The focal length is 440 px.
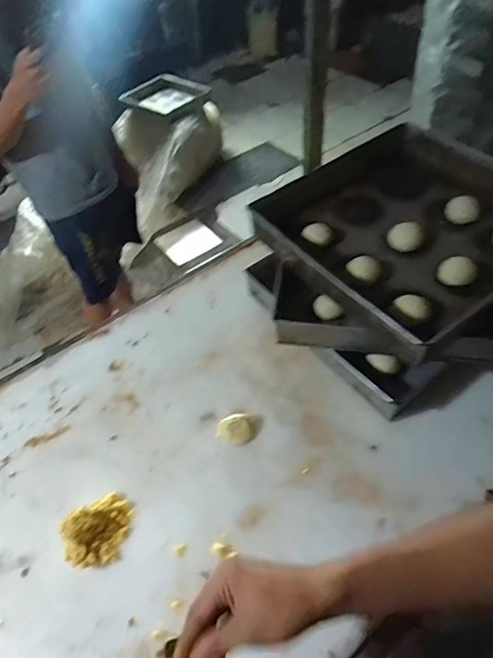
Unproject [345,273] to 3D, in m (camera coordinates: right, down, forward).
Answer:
(0.163, -0.092, 0.726)

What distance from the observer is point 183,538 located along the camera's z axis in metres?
0.665

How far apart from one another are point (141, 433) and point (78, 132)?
42.52 inches

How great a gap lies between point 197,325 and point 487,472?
1.913ft

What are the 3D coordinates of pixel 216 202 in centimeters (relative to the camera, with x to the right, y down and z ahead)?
(-17.7, -75.3, 263.0)

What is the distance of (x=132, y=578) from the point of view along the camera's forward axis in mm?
637

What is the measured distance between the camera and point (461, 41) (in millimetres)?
1858

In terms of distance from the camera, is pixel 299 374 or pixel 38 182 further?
pixel 38 182

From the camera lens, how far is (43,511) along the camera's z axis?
714 mm

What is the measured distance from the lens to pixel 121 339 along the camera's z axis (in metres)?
0.921

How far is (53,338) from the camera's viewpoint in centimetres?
227.5

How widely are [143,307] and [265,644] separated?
0.722 m

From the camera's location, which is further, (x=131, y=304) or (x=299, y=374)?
(x=131, y=304)

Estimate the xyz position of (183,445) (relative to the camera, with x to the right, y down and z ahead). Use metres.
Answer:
(-0.107, 0.198, 0.756)

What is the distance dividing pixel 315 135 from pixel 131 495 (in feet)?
7.126

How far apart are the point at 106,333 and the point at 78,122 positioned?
814 mm

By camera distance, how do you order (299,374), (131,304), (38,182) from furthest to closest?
(131,304), (38,182), (299,374)

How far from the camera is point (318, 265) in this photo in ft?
2.230

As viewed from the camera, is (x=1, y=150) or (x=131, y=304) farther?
(x=131, y=304)

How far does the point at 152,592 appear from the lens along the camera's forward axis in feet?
2.042

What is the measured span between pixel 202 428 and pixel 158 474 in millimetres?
104

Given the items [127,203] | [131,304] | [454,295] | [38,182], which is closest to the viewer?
[454,295]

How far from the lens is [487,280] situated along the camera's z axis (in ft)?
2.383
